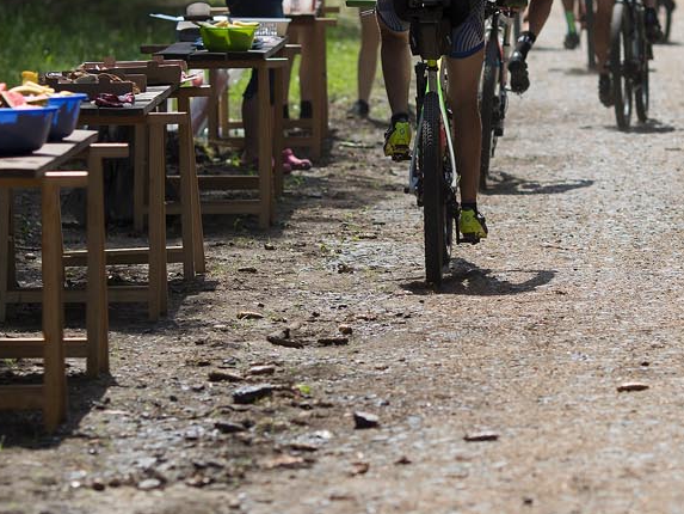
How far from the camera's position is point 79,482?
1308cm

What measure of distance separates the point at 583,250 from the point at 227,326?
3765mm

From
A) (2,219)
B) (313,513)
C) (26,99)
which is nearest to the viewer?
(313,513)

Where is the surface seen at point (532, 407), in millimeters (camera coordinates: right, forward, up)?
(667, 14617, -523)

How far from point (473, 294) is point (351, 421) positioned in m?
4.56

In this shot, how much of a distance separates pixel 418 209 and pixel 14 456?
11015mm

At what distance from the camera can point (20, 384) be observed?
15.1m

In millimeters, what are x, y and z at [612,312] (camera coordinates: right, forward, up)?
(1168, 18020, -240)

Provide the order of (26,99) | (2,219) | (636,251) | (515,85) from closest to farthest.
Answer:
(26,99) → (2,219) → (636,251) → (515,85)

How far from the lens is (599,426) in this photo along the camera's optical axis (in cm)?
1401

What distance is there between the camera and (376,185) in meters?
26.4

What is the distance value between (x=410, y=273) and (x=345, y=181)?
6592 millimetres

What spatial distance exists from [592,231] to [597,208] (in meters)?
1.54

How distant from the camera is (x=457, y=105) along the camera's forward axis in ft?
65.9

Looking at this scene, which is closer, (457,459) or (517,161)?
(457,459)

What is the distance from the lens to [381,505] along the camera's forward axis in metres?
12.3

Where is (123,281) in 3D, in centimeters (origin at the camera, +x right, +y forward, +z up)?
(-102, 1966, -11)

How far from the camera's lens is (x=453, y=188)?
63.9 ft

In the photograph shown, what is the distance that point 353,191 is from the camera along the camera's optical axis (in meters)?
25.9

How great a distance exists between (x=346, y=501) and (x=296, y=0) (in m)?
14.5

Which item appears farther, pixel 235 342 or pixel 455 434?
pixel 235 342

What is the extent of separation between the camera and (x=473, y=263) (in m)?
20.6
